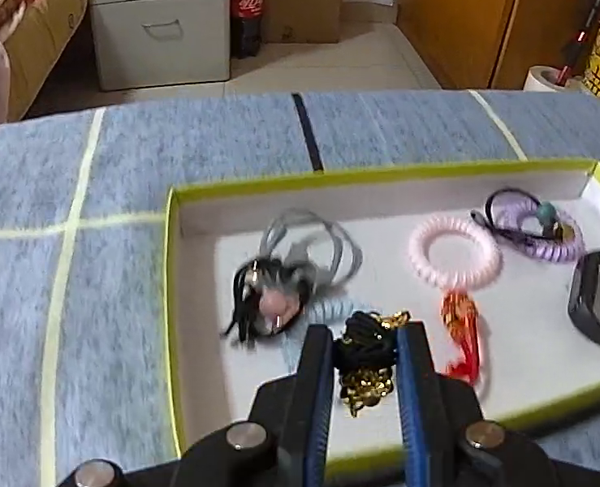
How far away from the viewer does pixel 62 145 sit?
1.074 ft

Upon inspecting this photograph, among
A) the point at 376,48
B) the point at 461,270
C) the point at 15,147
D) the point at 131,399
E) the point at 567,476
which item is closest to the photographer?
the point at 567,476

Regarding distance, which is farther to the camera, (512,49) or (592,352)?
(512,49)

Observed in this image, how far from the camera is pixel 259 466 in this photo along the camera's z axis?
0.256ft

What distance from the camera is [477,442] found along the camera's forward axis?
0.248 feet

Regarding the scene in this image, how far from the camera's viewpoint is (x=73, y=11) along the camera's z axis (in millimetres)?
1037

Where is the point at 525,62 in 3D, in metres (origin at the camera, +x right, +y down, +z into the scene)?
(0.529, -0.429, 1.040)

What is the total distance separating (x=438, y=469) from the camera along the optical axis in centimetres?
7.3

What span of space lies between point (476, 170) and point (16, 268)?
276 mm

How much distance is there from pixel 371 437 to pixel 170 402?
0.084m

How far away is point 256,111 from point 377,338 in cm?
27.3

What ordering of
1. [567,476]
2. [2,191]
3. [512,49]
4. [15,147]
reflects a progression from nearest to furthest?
[567,476]
[2,191]
[15,147]
[512,49]

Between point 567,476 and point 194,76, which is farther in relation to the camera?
point 194,76

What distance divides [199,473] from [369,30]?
1.819 meters

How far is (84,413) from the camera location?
0.199 meters

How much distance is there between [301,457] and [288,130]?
292mm

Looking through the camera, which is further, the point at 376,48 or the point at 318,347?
the point at 376,48

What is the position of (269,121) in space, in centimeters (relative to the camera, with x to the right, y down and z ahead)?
(-2.3, -8.7, 35.2)

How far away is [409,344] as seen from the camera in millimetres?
109

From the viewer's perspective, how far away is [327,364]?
4.18 inches

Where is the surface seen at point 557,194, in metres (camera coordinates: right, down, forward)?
(0.175, -0.032, 0.308)

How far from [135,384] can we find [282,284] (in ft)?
0.277

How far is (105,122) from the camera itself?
1.135 feet
